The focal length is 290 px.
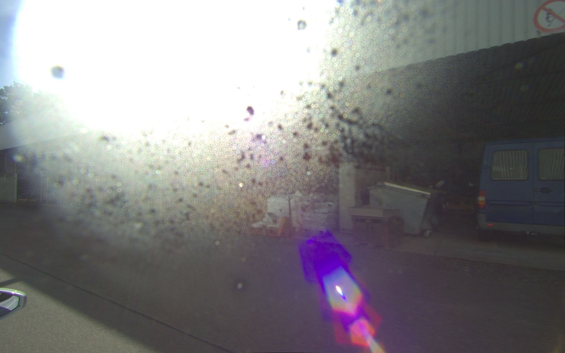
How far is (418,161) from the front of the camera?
63.2 feet

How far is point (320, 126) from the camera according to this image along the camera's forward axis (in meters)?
16.9

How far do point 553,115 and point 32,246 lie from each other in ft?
64.6

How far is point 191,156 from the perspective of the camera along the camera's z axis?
31302 mm

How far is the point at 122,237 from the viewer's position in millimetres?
7690

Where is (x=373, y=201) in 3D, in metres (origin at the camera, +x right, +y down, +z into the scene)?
(2.55, 0.54, 8.11)

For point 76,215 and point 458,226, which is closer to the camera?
point 458,226

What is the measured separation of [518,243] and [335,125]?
10.8 meters

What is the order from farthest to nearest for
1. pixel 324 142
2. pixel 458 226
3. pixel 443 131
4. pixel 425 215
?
1. pixel 324 142
2. pixel 443 131
3. pixel 458 226
4. pixel 425 215

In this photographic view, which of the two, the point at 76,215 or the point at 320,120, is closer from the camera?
the point at 76,215

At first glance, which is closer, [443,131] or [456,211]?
[456,211]

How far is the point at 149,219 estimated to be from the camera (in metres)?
11.0

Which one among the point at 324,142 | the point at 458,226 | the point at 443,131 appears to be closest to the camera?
the point at 458,226

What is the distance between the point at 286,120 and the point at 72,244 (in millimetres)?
12114

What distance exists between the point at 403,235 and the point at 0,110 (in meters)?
42.4

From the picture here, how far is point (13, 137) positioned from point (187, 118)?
569 inches

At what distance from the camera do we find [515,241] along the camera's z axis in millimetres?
7291

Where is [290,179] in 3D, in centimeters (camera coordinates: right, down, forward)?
(26, -7, 1039)

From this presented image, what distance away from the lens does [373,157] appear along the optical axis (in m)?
20.9

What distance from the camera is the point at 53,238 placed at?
7.69 m

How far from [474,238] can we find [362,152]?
1409 centimetres

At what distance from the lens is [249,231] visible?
8.10 meters

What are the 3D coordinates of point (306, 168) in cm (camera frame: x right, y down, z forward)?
(94, -51, 1135)
